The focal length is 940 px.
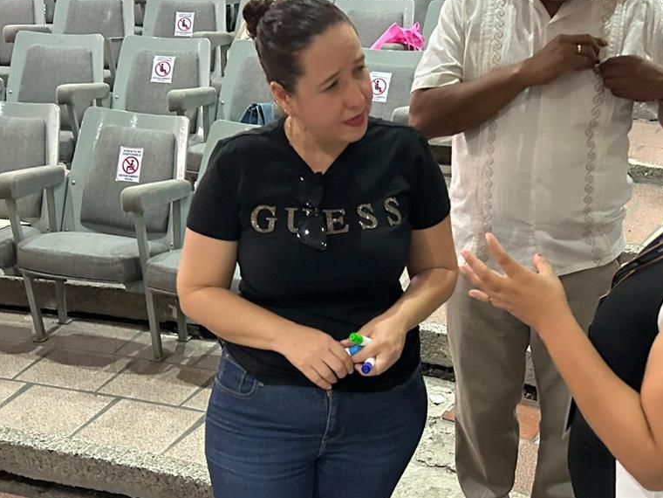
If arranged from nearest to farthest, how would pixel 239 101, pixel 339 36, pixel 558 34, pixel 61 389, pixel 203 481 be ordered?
pixel 339 36 < pixel 558 34 < pixel 203 481 < pixel 61 389 < pixel 239 101

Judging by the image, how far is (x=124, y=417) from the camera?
2.91m

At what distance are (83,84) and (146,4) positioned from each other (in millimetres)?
1246

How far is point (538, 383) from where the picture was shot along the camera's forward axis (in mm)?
1840

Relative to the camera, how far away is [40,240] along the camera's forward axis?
10.9 feet

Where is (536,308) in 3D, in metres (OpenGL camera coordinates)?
(0.24, -0.07, -1.11)

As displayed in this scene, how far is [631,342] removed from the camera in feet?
3.70

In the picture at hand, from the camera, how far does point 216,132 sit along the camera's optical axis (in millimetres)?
3265

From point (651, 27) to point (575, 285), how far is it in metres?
0.49

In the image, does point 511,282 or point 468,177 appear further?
point 468,177

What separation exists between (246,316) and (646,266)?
0.57 meters

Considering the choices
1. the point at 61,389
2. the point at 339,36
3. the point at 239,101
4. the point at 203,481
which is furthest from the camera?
the point at 239,101

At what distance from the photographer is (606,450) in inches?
48.4

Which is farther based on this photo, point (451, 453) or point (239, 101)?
point (239, 101)

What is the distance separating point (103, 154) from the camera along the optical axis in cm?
354

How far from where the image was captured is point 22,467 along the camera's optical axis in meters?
2.78

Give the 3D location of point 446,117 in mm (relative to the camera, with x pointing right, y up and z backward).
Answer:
(207, 234, -1712)

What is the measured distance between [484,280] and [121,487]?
1846 millimetres

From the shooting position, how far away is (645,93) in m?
1.62

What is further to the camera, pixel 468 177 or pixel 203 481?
pixel 203 481

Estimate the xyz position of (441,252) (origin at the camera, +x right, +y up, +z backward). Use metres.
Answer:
(0.18, -0.01, -1.52)

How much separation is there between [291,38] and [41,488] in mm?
1989

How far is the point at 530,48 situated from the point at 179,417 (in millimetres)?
1676
